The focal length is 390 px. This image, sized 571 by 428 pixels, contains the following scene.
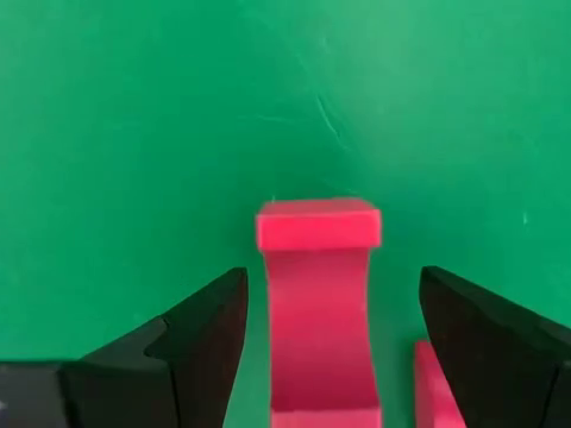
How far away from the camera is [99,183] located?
0.111m

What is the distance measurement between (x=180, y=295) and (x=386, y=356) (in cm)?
6.5

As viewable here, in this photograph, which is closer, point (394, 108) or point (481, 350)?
point (481, 350)

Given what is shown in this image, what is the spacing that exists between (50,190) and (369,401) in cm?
10.2

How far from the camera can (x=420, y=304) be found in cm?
11.3

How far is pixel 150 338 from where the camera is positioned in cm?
6.5

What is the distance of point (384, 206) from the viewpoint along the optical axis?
0.357 feet

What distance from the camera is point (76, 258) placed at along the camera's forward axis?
115 millimetres

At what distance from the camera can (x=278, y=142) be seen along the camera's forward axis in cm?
10.8

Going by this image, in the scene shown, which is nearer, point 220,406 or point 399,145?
point 220,406

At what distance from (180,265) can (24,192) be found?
0.162 ft

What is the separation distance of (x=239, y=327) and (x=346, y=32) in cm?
8.2

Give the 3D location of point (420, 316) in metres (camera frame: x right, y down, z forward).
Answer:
(0.040, 0.031, 0.113)

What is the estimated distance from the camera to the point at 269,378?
116 mm

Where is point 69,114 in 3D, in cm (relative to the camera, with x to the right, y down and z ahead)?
(-6.0, -2.8, 10.8)

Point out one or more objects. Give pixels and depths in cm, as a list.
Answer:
- upright red block (318, 257): 8.4 cm

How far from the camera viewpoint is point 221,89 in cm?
10.6
